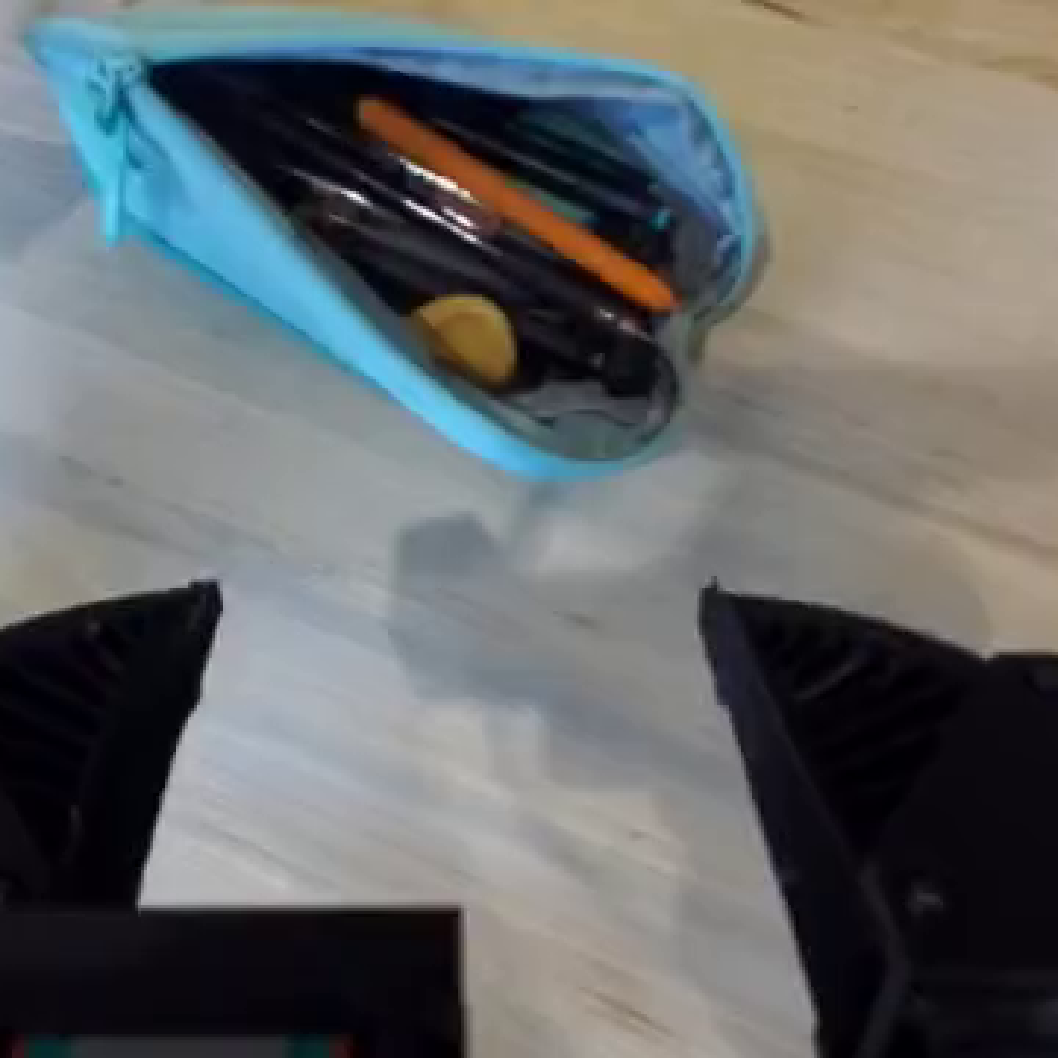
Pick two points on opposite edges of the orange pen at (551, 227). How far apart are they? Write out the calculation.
Actual size ≈ 11.1 cm
Edges: (360, 105), (672, 305)
Size in the image = √((672 - 360)² + (305 - 105)²) = 371 px
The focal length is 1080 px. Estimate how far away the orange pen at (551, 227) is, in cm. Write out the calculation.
Depth = focal length × actual size / size in the image = 1080 × 11.1 / 371 = 32.3 cm
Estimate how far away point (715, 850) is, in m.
0.37
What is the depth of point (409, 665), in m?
0.39
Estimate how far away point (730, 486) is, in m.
0.36
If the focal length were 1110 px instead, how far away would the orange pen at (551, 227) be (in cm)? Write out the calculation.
Depth = focal length × actual size / size in the image = 1110 × 11.1 / 371 = 33.2 cm
